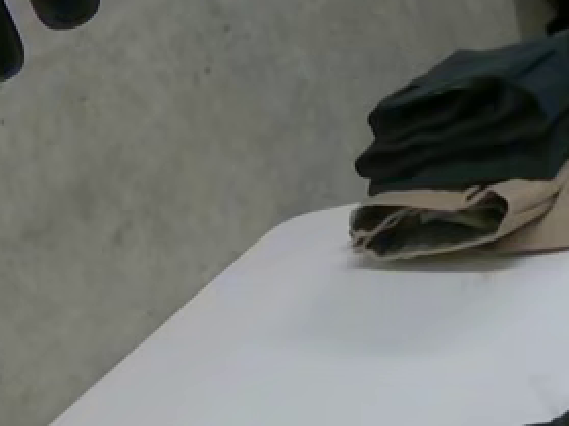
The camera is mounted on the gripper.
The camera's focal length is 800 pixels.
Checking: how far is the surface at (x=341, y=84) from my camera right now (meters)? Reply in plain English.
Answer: The surface at (x=341, y=84) has a depth from the camera of 1.187 meters.
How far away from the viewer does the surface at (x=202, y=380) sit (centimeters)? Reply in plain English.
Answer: The camera sees the surface at (x=202, y=380) at a depth of 67.6 centimeters.
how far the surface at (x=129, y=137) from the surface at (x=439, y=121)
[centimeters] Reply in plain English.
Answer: The direct distance between the surface at (x=129, y=137) and the surface at (x=439, y=121) works out to 37.0 centimeters.
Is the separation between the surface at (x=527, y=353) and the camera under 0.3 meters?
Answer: No.
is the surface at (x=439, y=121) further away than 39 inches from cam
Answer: No.
